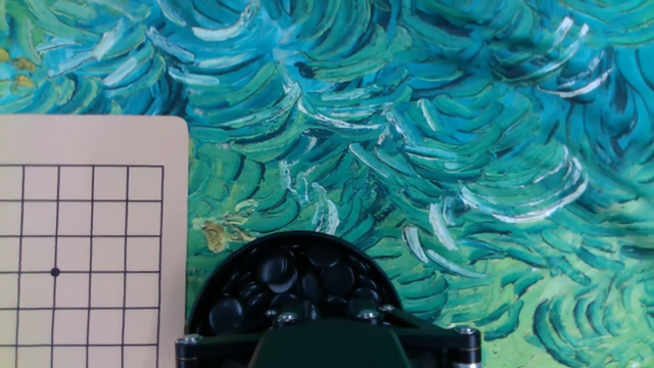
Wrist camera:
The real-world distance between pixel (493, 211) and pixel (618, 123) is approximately 11.7 cm.
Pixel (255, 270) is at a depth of 28.4 cm.
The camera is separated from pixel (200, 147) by 32.2 cm.
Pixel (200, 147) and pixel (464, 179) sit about 18.9 cm from each other.
